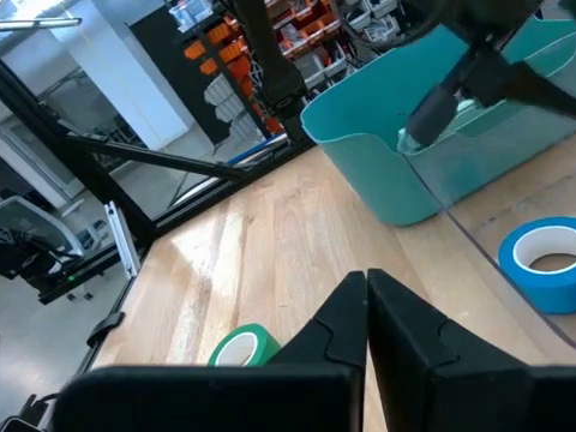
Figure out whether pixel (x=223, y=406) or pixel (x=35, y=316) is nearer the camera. Pixel (x=223, y=406)
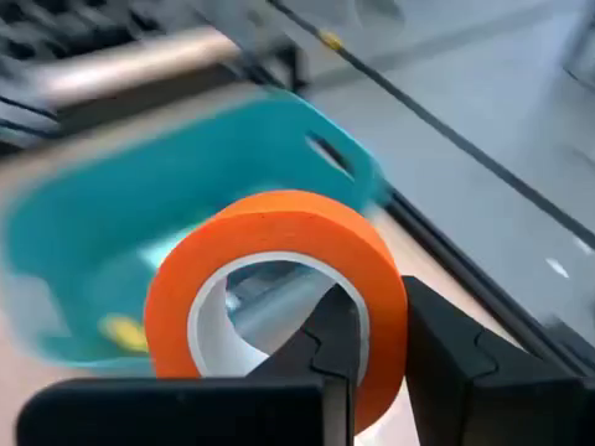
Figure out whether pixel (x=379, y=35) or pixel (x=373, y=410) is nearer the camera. Pixel (x=373, y=410)
